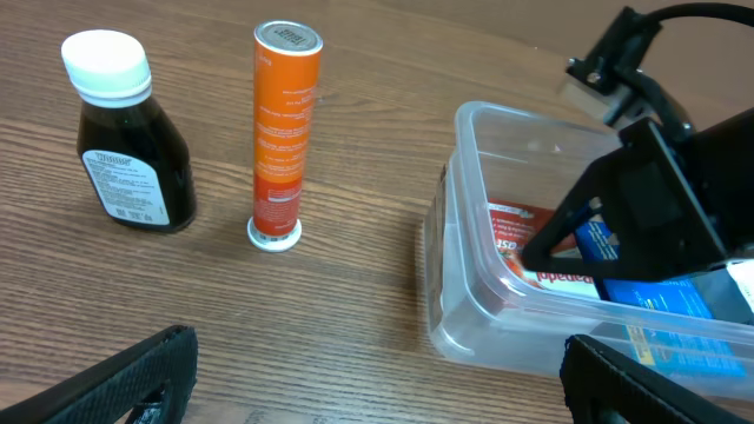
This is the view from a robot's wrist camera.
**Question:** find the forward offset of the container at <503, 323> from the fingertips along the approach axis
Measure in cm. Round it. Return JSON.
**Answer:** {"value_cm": 5}

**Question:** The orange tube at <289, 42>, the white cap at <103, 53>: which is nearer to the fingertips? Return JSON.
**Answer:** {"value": "orange tube"}

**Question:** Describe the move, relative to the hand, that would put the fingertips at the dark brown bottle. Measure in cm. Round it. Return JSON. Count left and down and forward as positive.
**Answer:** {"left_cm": 12, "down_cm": -2, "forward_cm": 11}

